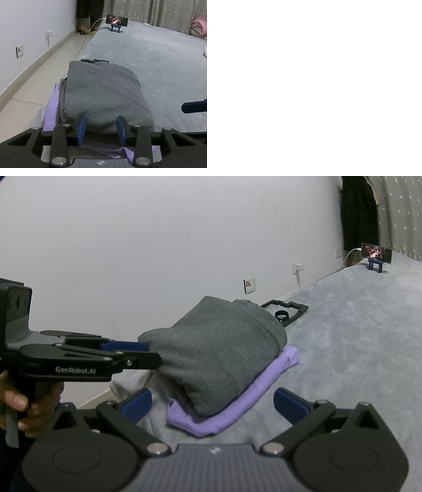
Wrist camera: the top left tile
Depth of the surface at (151,94) from the viewer? Measure in inches.
=> 14.2 in
The phone at (116,20) and the surface at (131,86): which of them is farther from the lens?
=> The phone at (116,20)
The surface at (193,104) — depth? Measure in inches.
=> 7.9 in
How far away from the viewer does the surface at (134,31) sit? Measure in inches.
=> 42.8 in
Can you tell me which is farther away, the surface at (108,5) or the surface at (34,75)?
=> The surface at (108,5)
What distance separates the surface at (134,31) from the phone at (116,20)? Measure in inches.
=> 7.6 in
Based on this photo, what's the distance between the surface at (193,104) and the surface at (151,94)? Measure in inches.
=> 6.4 in
How far away does the surface at (23,112) sit from the point where this was shot? Measure in inches.
=> 31.8 in
